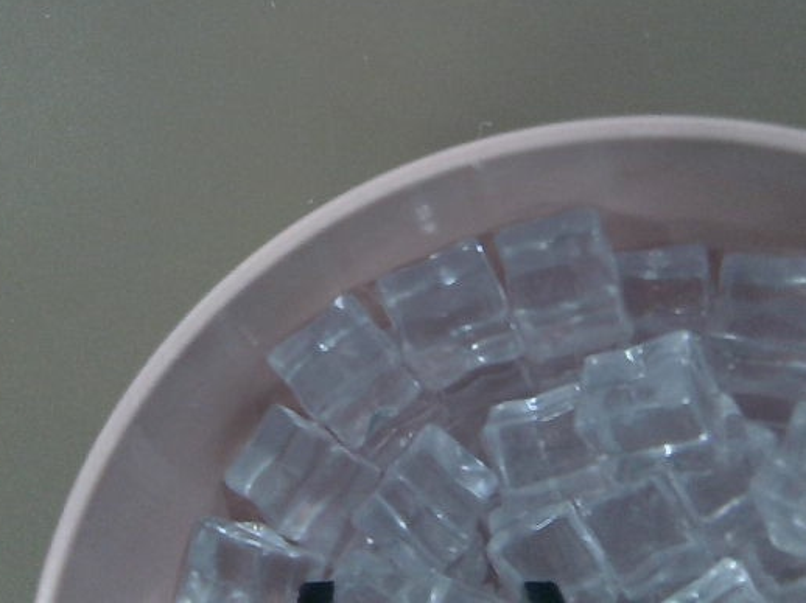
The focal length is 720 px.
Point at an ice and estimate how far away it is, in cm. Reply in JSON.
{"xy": [304, 479], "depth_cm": 16.1}
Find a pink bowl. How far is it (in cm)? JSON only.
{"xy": [719, 182], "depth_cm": 12.5}
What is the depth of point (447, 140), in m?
0.213
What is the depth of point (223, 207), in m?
0.221
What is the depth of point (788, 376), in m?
0.148
